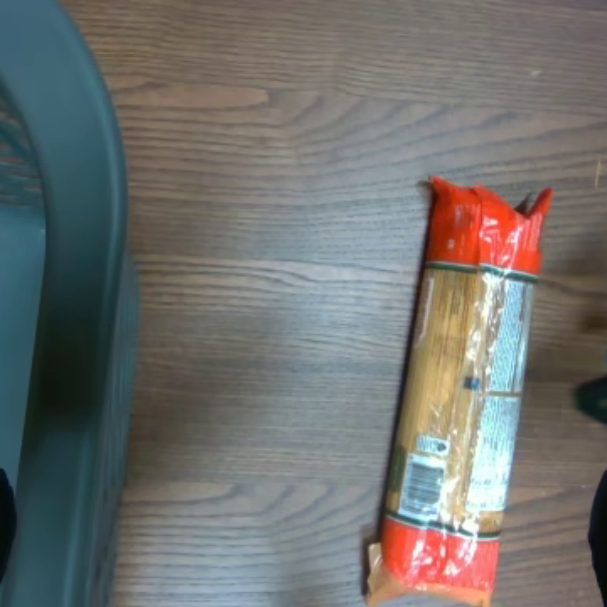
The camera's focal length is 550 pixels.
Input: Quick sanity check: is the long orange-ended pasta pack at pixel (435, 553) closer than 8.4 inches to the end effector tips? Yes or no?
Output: no
